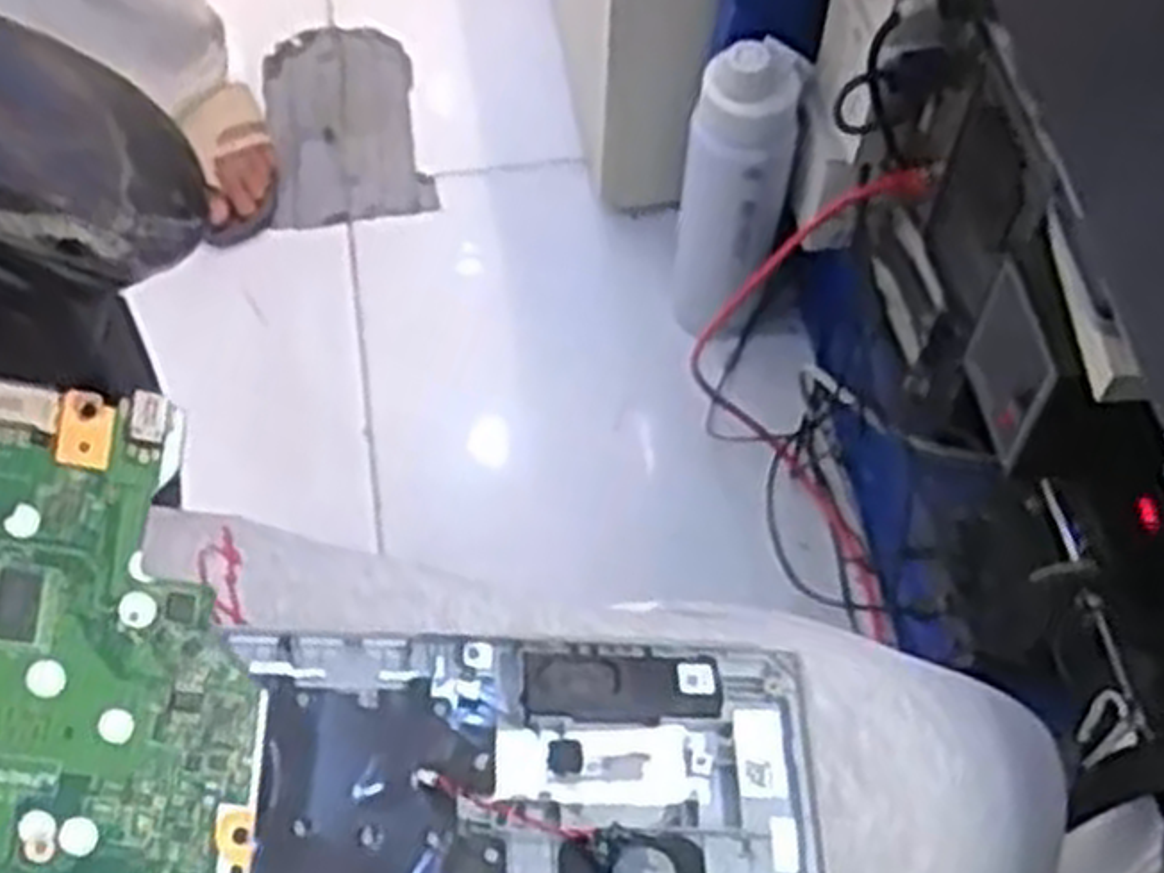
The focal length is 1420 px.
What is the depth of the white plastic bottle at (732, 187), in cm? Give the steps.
Endpoints: (748, 39), (698, 336)
Physical span ≈ 23.8 cm
Span in the image = √((748 − 698)² + (336 − 39)²) = 301 px
Distance from the camera = focal length × physical span ÷ span in the image = 1420 × 23.8 ÷ 301 = 112.3 cm
